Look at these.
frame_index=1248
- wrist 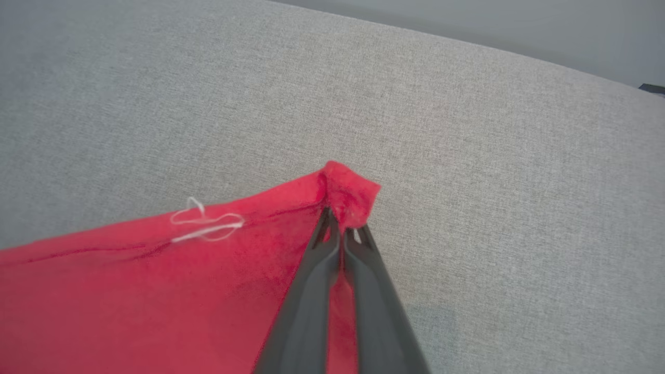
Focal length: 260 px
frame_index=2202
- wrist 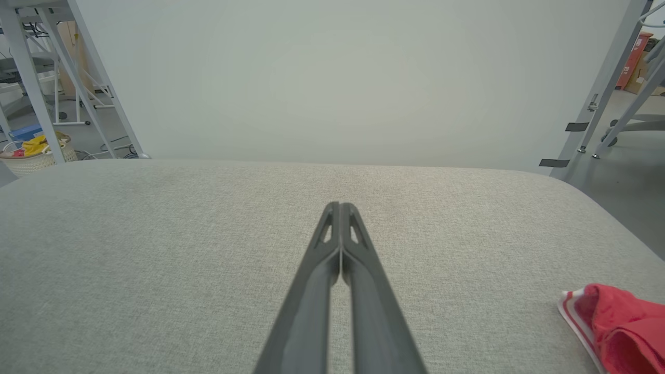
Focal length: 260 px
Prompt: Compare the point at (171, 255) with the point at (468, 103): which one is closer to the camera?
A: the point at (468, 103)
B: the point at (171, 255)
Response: B

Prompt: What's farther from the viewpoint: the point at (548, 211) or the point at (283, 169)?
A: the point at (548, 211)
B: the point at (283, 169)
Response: B

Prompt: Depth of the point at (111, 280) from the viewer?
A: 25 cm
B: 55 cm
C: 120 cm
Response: A

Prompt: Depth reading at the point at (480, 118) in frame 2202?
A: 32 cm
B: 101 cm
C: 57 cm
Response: C

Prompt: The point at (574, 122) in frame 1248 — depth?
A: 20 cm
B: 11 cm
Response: A

